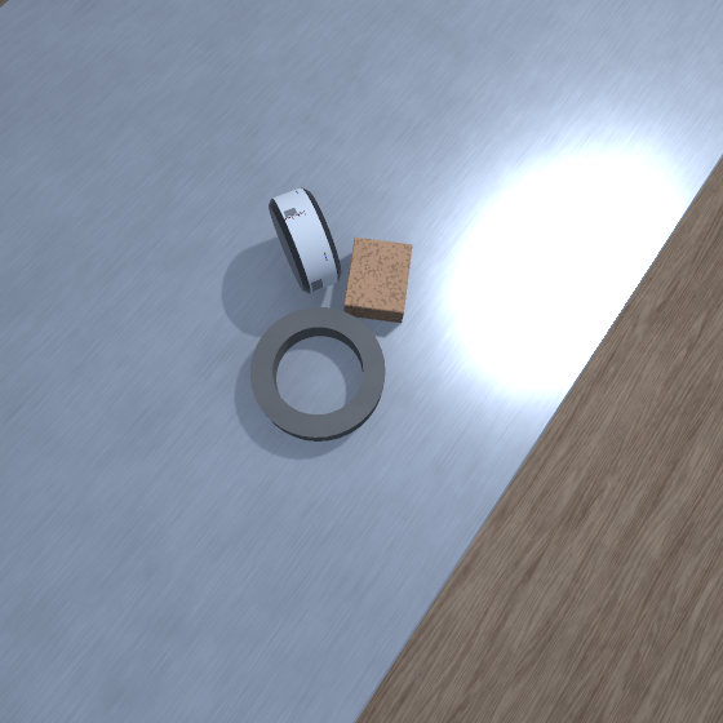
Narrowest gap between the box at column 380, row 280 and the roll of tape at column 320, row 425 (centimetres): 0.5
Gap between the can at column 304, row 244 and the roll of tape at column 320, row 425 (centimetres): 1.2
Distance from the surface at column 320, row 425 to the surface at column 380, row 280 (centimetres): 13.6
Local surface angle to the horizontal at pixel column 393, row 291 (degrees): 0
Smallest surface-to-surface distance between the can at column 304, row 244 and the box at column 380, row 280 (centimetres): 0.7
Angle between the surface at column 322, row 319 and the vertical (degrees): 90
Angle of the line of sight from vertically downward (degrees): 16
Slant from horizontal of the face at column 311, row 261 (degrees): 51
